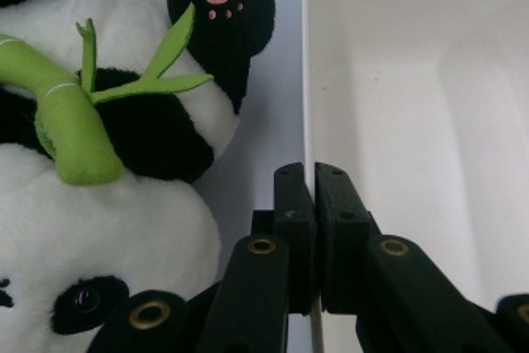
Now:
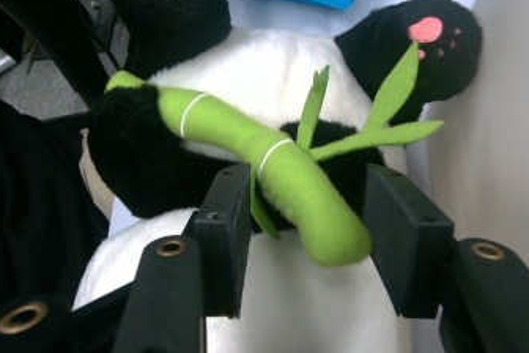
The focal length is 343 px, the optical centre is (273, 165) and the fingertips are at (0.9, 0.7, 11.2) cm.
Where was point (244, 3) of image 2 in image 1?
out of view
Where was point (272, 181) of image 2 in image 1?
[43, 116]
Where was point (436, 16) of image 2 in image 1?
out of view
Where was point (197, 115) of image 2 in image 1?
out of view
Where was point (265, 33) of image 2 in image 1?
out of view
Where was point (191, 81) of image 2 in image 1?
[12, 26]
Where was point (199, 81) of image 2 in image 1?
[20, 26]
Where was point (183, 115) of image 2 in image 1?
out of view
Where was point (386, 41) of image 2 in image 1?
[184, 1]
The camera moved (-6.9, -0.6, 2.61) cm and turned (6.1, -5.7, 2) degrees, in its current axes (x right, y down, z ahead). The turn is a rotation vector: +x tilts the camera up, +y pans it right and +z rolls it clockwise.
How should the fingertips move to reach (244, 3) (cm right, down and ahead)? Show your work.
Same point in image 1: out of view, so can't triangulate
Depth ≈ 31.0 cm
Right of the camera = (x - centre x) × depth / focal length = (244 - 273) × 31.0 / 343 = -2.6 cm
Down from the camera = (y - centre y) × depth / focal length = (3 - 165) × 31.0 / 343 = -14.6 cm
From the fingertips = (right, down, depth) - fingertips = (-2.6, -14.6, 31.0) - (0.9, 0.7, 11.2) = (-3.5, -15.3, 19.8) cm
Between the fingers? no
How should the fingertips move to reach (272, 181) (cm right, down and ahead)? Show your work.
Same point in image 1: (43, 116)
Lens distortion: small
Corrected for the turn = (43, 116) rotated by (-6.1, 5.7, -2) degrees = (90, 162)
Disparity in x = 90 - 272 = -182 px
Pixels from centre = 90 - 273 = -183 px
Depth = (focal length × move right - pixels from centre × move ahead) / disparity = (343 × (-6.9) - (-183) × 2.61) / (-182) = (-2366.7 - (-477.63)) / (-182) = -1889.07 / (-182) = 10.4 cm
Right of the camera = (x - centre x) × depth / focal length = (272 - 273) × 10.4 / 343 = 0.0 cm
Down from the camera = (y - centre y) × depth / focal length = (181 - 165) × 10.4 / 343 = 0.5 cm
From the fingertips = (right, down, depth) - fingertips = (0.0, 0.5, 10.4) - (0.9, 0.7, 11.2) = (-0.9, -0.2, -0.8) cm
Between the fingers? yes
